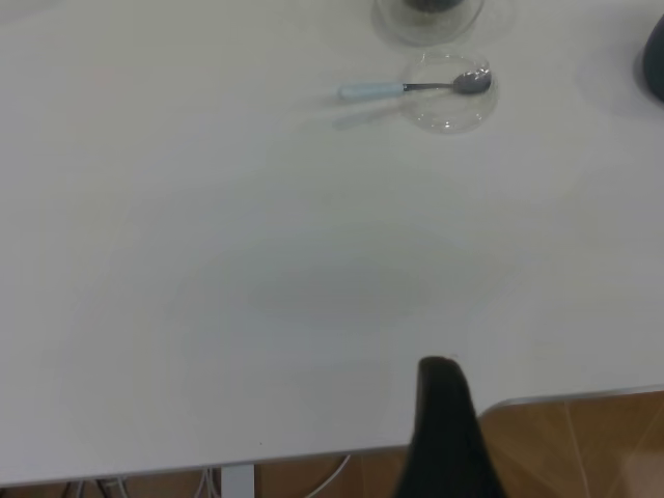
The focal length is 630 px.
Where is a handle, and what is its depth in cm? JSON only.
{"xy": [365, 90], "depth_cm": 58.0}
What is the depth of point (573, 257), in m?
0.506
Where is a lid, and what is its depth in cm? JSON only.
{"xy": [443, 111], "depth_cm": 56.8}
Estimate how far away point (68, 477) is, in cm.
44.7
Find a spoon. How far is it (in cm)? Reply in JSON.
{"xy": [475, 82], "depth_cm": 57.4}
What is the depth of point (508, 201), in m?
0.529
